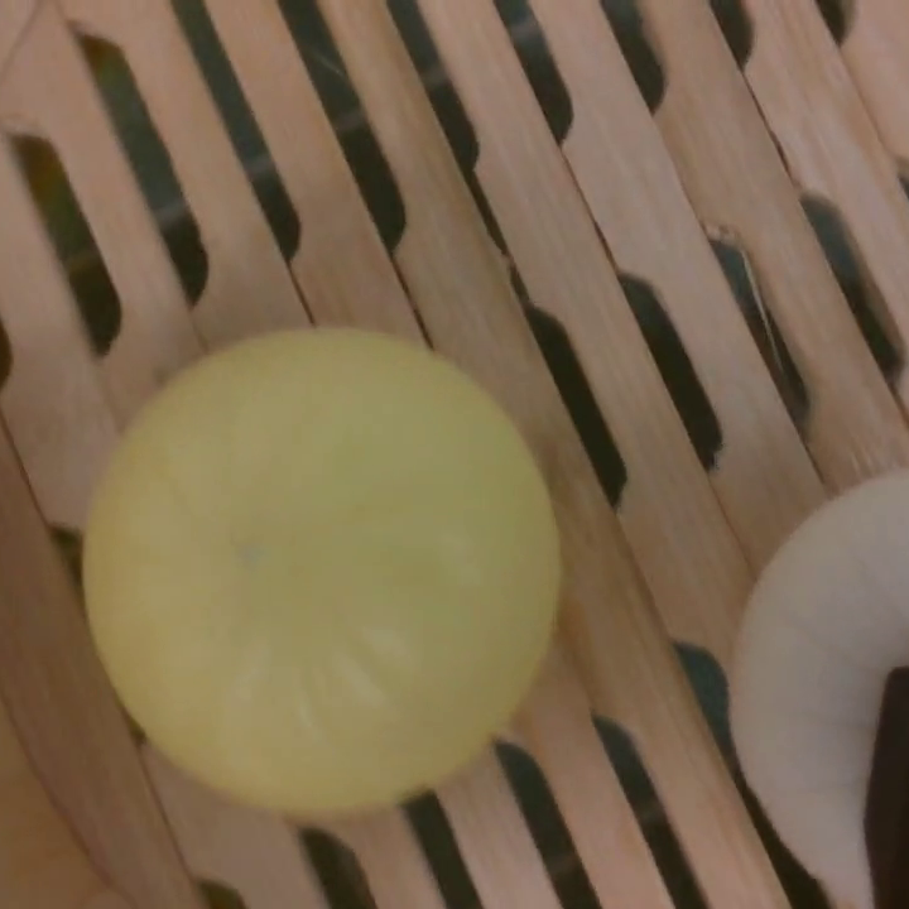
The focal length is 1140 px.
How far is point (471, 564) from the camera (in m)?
0.125
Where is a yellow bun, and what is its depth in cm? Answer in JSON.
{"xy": [321, 553], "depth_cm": 12.0}
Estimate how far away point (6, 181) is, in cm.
15.4
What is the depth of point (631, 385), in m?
0.156
